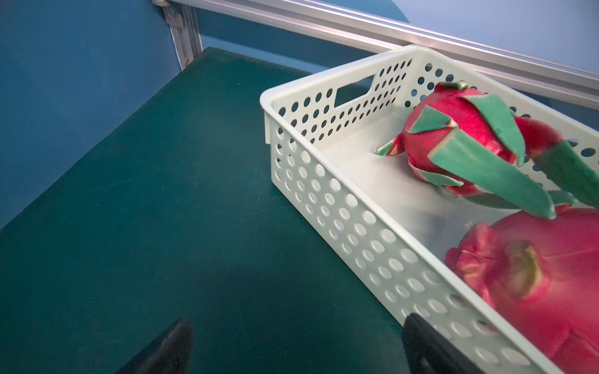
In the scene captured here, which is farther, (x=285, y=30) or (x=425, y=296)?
(x=285, y=30)

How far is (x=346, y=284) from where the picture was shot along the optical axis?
6.64 inches

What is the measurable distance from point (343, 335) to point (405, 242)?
0.087 metres

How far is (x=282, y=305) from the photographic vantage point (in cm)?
15.6

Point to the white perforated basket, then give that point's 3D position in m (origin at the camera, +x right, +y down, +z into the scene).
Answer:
(324, 194), at (0.020, -0.003, 0.145)

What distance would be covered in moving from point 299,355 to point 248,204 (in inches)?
4.73

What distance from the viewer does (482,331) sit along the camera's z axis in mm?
100

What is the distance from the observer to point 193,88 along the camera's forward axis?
29.0 centimetres

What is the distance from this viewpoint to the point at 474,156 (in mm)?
160

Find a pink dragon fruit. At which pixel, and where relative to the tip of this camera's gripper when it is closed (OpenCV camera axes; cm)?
(534, 268), offset (13.7, -1.4, 2.4)

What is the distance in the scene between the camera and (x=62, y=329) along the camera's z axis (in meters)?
0.133

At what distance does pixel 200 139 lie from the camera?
0.779ft

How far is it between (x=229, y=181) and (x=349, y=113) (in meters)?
0.148

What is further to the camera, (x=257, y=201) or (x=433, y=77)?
(x=433, y=77)

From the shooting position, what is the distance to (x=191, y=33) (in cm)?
32.9

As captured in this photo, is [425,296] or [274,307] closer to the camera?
[425,296]

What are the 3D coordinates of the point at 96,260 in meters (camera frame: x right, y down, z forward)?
(-0.151, 0.042, 0.158)

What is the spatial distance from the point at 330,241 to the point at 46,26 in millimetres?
322

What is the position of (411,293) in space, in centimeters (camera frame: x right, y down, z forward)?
(7.0, 5.3, 12.7)
